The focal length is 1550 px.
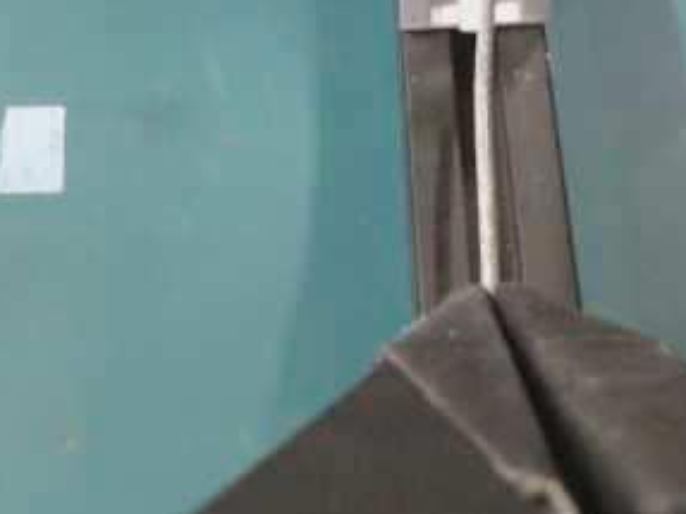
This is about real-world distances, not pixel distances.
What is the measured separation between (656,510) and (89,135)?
6.91 inches

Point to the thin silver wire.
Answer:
(486, 147)

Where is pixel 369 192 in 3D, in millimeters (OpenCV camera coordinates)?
(4, -10, 242)

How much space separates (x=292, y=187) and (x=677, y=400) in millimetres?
141

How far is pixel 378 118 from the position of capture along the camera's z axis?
250 millimetres

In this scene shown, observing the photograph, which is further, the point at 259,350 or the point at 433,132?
the point at 259,350

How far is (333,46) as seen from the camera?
0.851 ft

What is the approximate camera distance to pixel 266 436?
0.716 ft

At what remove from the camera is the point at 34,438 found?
21.9cm

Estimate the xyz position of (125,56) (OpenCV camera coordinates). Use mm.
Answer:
(-36, -34, 260)

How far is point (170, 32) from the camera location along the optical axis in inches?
10.34

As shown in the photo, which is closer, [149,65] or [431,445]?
[431,445]

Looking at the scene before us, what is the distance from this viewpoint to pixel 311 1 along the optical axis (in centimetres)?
26.5

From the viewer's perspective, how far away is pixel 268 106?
0.252 metres

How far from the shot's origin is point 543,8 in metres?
0.208

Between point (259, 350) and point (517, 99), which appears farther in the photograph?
point (259, 350)

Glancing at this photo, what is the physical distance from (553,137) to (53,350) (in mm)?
80

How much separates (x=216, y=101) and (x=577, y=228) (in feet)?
0.205
